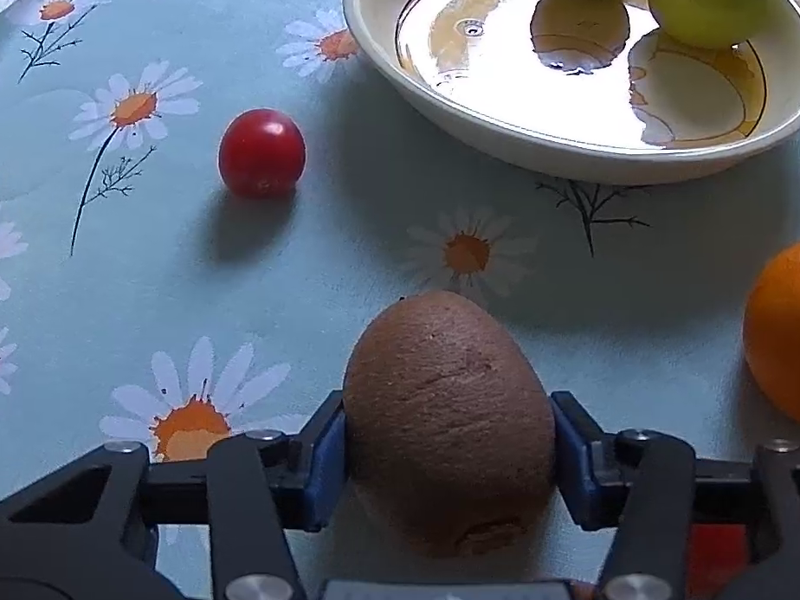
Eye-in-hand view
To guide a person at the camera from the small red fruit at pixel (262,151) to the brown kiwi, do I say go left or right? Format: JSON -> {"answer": "right"}
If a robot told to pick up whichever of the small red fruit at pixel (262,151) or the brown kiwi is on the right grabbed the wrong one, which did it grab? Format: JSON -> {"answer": "the small red fruit"}
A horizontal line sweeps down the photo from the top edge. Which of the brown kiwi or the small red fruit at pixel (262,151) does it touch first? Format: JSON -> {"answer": "the small red fruit"}
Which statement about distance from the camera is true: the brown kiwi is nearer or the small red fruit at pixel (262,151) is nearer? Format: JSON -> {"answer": "the brown kiwi is nearer"}
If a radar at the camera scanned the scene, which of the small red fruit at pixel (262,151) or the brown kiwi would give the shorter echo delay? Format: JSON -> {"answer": "the brown kiwi"}
